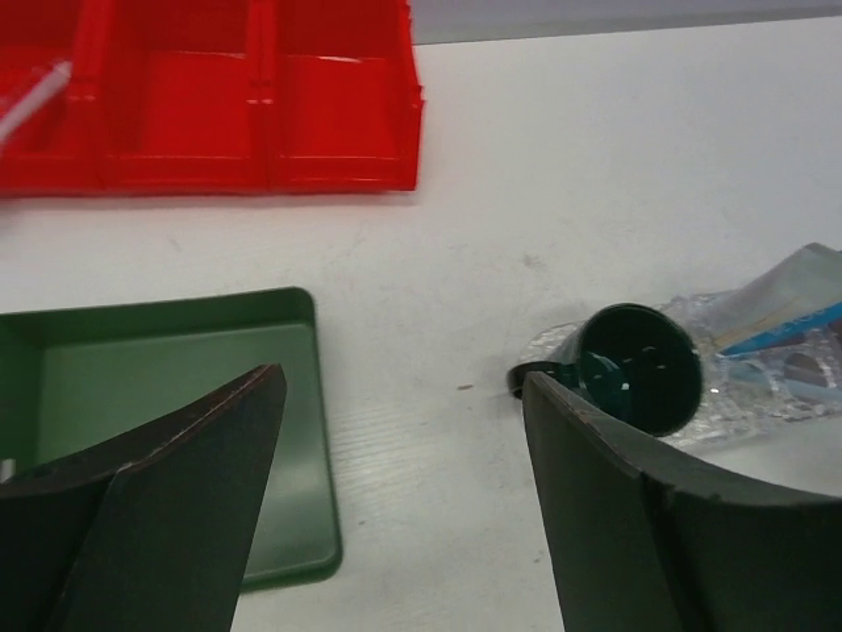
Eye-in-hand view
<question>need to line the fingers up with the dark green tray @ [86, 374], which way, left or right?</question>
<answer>Left</answer>
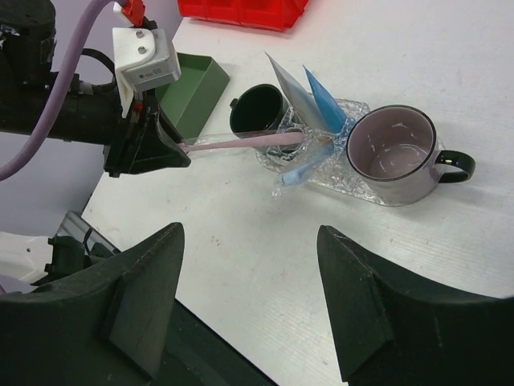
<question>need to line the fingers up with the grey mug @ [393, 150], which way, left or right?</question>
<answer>Right</answer>
